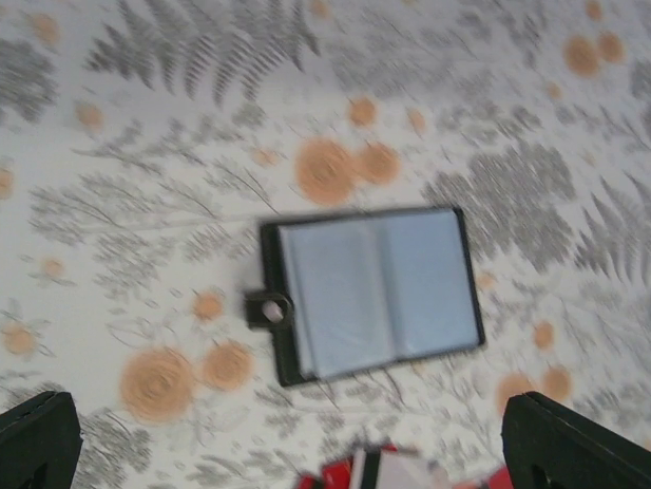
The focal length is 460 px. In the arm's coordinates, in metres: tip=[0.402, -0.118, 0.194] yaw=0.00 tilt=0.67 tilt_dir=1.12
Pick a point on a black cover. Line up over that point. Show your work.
Black cover: at (289, 375)
Going straight down, the gripper lands at: (191, 357)
Error right in the image ~ 0.060 m
Error up in the image ~ -0.013 m
Image right, in the arm's axes = (cos(yaw), sin(yaw)) = (cos(0.00), sin(0.00)) = (1.000, 0.000)
Image up, in the arm's axes = (-sin(yaw), cos(yaw)) = (0.000, 1.000)
Move = error right * image right + error up * image up = 0.060 * (1.000, 0.000) + (-0.013) * (0.000, 1.000) = (0.060, -0.013) m
New position = tip + move = (0.402, -0.118) + (0.060, -0.013) = (0.462, -0.131) m
Distance to move = sqrt(0.060**2 + (-0.013)**2) = 0.061 m
Lined up before the move (within 0.02 m)? 0.061 >= 0.02, so no
